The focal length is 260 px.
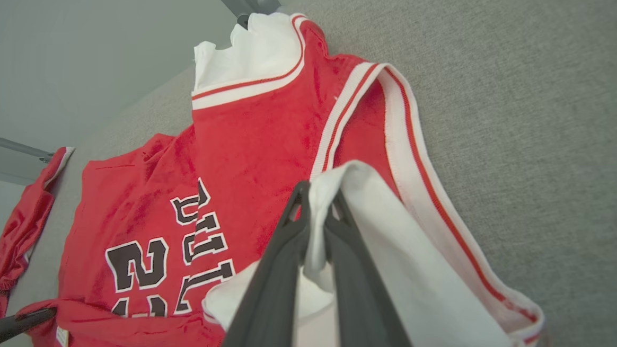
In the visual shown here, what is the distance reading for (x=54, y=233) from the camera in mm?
348

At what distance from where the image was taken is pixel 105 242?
255 millimetres

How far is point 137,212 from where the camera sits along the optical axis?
0.783ft

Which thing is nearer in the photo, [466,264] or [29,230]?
[466,264]

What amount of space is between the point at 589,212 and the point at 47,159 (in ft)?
4.632

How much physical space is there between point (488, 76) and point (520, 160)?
0.053 m

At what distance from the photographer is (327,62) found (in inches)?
6.80

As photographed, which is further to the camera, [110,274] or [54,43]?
[54,43]

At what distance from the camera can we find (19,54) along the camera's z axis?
562 millimetres

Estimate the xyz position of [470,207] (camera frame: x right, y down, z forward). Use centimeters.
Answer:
(8.1, 1.7, 13.1)

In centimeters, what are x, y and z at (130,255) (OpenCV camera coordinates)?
(-16.2, 7.5, 23.4)

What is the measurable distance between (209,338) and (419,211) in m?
0.144

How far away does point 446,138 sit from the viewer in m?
0.146

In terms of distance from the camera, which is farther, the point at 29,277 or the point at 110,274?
the point at 29,277

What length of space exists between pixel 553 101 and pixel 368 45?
11.9 centimetres

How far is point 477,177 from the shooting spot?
0.437 feet

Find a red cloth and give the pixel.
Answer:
[12,246]

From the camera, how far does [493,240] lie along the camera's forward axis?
123 mm
